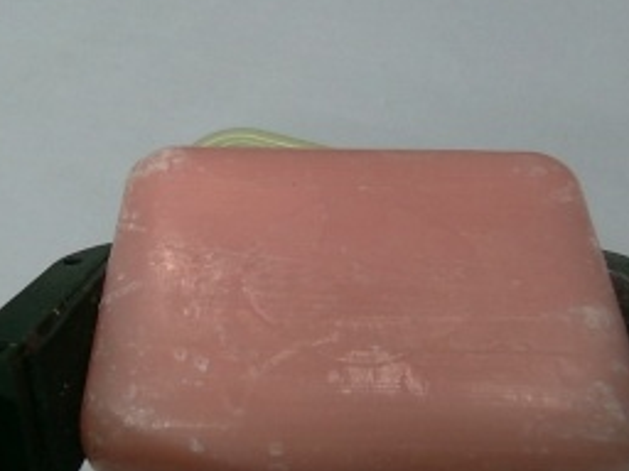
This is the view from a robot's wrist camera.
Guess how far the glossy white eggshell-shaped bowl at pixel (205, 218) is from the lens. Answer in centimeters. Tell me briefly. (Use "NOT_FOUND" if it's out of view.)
NOT_FOUND
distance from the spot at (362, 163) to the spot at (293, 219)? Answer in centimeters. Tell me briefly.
Roughly 1.5 cm.
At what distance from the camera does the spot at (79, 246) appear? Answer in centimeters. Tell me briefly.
That's 18.4 cm.
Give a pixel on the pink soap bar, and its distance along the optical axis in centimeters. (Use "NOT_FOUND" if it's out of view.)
(359, 317), 7.2 cm
